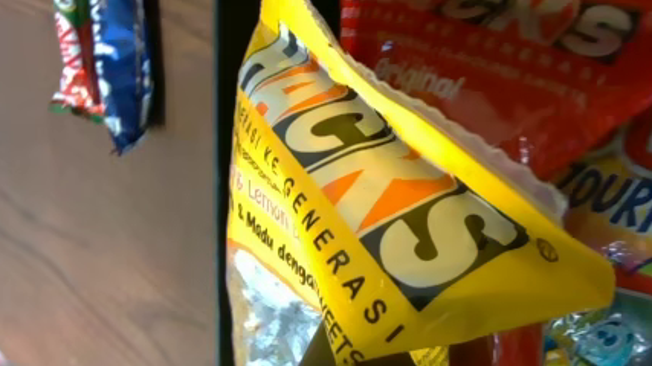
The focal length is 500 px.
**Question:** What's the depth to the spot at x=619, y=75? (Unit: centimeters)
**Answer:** About 11.7 cm.

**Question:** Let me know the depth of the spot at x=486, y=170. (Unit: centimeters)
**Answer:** About 8.9 cm.

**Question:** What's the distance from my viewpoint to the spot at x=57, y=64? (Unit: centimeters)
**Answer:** About 39.5 cm.

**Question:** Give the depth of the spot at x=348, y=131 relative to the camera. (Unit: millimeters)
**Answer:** About 104 mm.

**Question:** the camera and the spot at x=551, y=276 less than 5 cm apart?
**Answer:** No.

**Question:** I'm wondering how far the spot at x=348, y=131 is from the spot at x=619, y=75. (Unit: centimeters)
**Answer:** About 7.0 cm.

